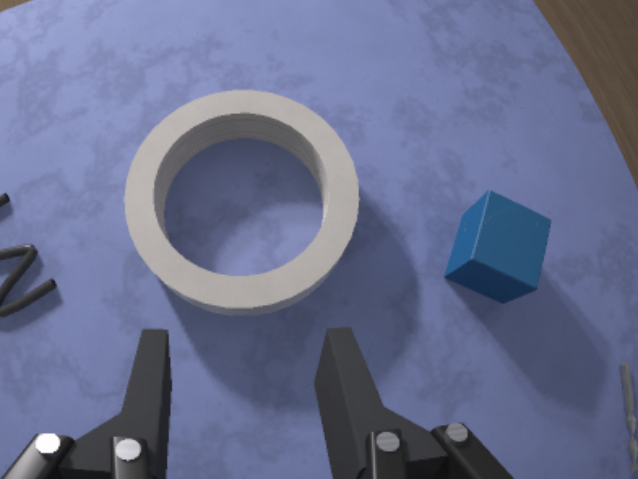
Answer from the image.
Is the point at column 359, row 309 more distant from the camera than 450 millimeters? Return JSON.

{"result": false}

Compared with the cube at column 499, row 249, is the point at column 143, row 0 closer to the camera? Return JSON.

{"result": false}

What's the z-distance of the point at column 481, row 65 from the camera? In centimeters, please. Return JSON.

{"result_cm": 26.6}

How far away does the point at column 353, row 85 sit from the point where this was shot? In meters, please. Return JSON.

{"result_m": 0.252}

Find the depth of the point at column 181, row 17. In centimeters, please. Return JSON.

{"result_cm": 25.6}

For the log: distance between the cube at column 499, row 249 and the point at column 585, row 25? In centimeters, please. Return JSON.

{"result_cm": 169.2}

